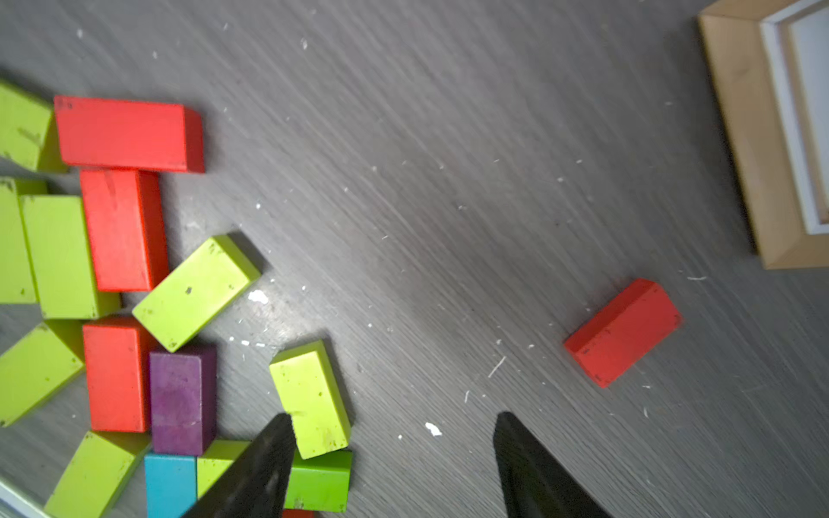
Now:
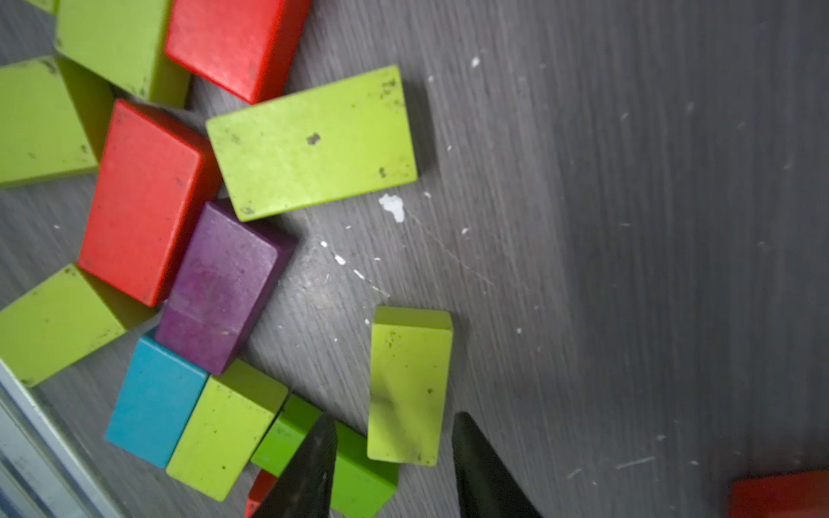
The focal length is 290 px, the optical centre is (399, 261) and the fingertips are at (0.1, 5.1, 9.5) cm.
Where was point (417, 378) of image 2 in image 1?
[309, 389]
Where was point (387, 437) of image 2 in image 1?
[307, 438]
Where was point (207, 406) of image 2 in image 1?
[204, 479]
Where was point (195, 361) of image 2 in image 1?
[183, 453]
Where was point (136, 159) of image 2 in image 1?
[103, 350]
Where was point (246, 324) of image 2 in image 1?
[203, 411]
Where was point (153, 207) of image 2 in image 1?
[121, 371]
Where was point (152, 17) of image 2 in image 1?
[85, 277]
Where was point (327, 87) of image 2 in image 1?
[184, 263]
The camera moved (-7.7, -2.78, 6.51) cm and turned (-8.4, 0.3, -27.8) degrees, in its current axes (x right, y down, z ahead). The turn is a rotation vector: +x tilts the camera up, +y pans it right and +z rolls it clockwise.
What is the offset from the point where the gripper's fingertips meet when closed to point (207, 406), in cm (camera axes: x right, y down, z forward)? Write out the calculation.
In image 1: (204, 479)
Lens distortion: small
Without the rotation = (204, 479) rotated by (8.4, -0.3, 27.8) degrees = (150, 316)
Parallax in y = 316 - 406 = -90 px
Pixels from centre = 316 - 261 = 55 px
Depth = (focal length · move down - pixels from centre · move ahead) / parallax = (290 · (-2.78) - 55 · 6.51) / (-90) = (-806.2 - 358.05) / (-90) = -1164.25 / (-90) = 12.9 cm
Right of the camera ≈ -8.5 cm
Down from the camera ≈ 6.0 cm
From the fingertips = (right, down, depth) - fingertips = (-8.5, 6.0, 12.9) - (0.1, 5.1, 9.5) = (-8.6, 0.9, 3.4) cm
Between the fingers? no
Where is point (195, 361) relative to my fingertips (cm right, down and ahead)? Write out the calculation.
In image 1: (183, 453)
Lens distortion: small, but non-square pixels can throw off triangulation
Depth ≈ 11.6 cm
Right of the camera ≈ -8.1 cm
Down from the camera ≈ 3.8 cm
From the fingertips = (right, down, depth) - fingertips = (-8.1, 3.8, 11.6) - (0.1, 5.1, 9.5) = (-8.2, -1.3, 2.1) cm
Between the fingers? no
